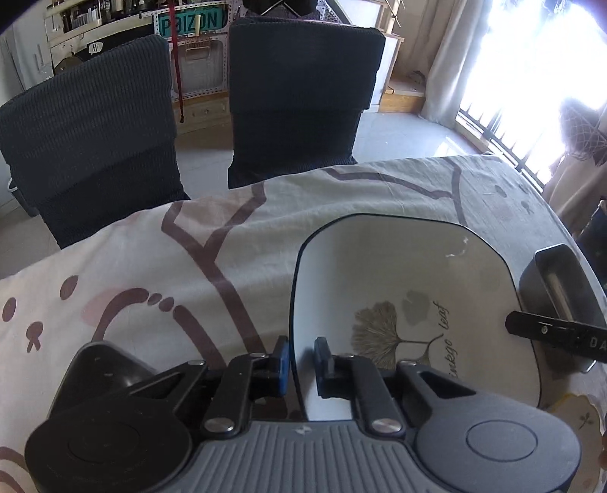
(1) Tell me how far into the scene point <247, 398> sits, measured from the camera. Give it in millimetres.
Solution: 71 millimetres.
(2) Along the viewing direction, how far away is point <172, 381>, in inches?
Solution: The depth is 3 inches.
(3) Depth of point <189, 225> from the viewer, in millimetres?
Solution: It's about 229 millimetres away.
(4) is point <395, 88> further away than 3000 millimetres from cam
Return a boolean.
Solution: false
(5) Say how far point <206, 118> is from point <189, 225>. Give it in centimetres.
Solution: About 164 centimetres, straight-line.
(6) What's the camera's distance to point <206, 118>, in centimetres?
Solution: Roughly 149 centimetres from the viewpoint.
